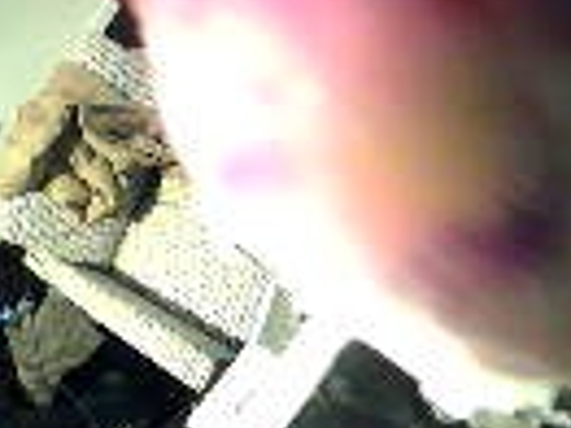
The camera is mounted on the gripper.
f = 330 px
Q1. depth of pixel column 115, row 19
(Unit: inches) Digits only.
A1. 86.4

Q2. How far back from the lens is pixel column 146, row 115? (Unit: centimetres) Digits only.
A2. 85.4

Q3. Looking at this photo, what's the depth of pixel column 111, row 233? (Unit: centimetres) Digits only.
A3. 89.3

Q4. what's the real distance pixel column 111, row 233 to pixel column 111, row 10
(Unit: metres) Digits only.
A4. 2.350

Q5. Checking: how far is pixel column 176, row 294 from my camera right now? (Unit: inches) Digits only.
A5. 32.7

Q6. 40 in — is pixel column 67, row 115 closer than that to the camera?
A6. Yep.

